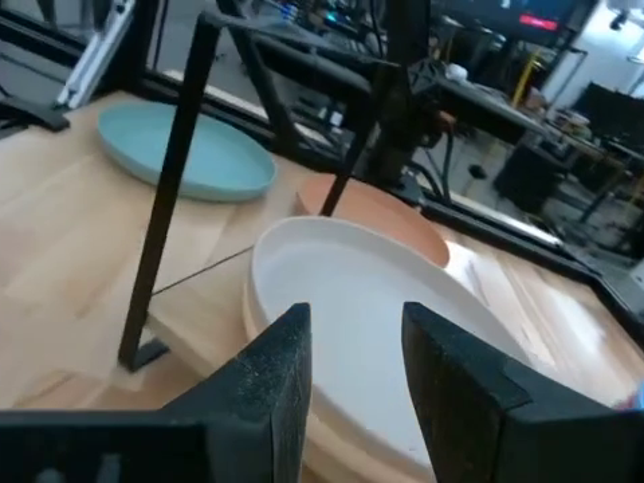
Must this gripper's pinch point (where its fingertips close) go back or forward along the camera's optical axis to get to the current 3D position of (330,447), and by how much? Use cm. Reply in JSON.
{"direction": "forward", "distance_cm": 5.9}

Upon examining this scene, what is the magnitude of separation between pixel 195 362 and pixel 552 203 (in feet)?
13.51

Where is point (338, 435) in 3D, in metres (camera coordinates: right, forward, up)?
(0.007, 0.171, -0.077)

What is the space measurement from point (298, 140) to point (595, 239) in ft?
12.85

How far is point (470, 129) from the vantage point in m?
1.01

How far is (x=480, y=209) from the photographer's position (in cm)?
68.6

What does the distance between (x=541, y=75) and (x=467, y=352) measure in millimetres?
5064

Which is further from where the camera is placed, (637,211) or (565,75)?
(565,75)

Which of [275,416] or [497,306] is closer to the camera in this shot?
[275,416]

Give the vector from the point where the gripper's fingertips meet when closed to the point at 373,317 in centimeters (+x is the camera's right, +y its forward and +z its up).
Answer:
(2.0, 14.8, -2.6)

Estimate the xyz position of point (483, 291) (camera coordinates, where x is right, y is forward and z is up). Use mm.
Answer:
(180, 481, -56)

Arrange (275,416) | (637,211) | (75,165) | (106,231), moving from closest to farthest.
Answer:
1. (275,416)
2. (106,231)
3. (75,165)
4. (637,211)

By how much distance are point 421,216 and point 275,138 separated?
20.9 centimetres

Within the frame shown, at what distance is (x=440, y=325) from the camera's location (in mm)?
91

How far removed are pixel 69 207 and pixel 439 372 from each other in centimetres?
31.1

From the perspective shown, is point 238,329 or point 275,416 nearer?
point 275,416

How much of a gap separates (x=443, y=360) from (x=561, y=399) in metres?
0.02

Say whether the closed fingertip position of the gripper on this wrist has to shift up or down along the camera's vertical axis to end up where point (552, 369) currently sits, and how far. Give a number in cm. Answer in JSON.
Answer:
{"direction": "down", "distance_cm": 10.2}

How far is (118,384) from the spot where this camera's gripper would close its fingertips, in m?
0.17

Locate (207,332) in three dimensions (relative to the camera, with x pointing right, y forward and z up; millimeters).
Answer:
(-56, 210, -44)

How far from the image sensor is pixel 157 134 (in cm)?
45.7

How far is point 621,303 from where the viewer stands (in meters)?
0.59

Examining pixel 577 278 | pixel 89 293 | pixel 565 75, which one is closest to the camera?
pixel 89 293

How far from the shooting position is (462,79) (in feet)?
3.30

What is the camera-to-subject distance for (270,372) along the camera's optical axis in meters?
0.07

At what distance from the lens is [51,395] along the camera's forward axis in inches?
7.79

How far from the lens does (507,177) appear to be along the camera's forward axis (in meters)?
3.85
